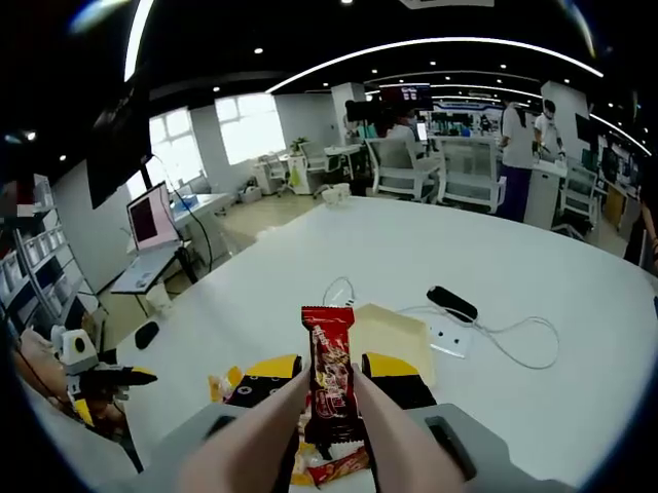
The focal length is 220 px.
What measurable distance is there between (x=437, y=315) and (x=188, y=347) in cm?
55.0

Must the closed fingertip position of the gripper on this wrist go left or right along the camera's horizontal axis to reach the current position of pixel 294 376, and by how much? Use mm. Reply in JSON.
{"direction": "left", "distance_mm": 29}

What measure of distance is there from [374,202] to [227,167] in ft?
14.82

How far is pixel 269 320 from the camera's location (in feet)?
1.46

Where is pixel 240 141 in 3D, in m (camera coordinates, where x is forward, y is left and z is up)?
(4.236, 2.163, 2.641)

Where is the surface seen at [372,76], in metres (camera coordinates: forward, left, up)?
(4.237, -1.048, 4.705)

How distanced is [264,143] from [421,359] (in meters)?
5.57

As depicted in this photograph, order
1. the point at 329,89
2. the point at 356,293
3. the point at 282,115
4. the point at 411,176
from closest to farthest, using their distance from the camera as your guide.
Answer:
the point at 356,293, the point at 411,176, the point at 282,115, the point at 329,89

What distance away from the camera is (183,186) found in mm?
3558

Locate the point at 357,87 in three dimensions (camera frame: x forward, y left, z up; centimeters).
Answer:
(468.4, -67.1, 461.3)

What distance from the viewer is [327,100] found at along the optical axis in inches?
215.01

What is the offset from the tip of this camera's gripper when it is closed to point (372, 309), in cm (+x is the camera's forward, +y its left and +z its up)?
(26.1, -6.2, -4.7)

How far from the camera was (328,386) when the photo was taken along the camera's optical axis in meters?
0.10

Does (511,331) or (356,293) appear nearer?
(511,331)

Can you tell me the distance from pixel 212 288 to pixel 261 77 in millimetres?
4705

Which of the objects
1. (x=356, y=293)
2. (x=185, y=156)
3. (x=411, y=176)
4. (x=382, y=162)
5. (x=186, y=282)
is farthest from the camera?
(x=185, y=156)

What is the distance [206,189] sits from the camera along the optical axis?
13.091 ft

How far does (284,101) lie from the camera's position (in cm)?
456.8

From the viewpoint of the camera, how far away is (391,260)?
0.55m

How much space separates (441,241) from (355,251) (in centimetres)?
25.8

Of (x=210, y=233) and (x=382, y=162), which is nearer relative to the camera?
(x=382, y=162)

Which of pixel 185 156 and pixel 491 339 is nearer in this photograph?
pixel 491 339

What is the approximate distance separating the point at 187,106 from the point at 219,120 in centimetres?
88.6

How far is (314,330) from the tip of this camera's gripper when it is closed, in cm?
2.5

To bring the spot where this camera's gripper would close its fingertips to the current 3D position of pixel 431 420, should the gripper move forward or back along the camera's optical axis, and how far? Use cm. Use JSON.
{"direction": "back", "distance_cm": 7.9}

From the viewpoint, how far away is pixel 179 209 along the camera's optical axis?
1888 mm

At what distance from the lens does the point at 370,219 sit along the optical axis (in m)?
0.79
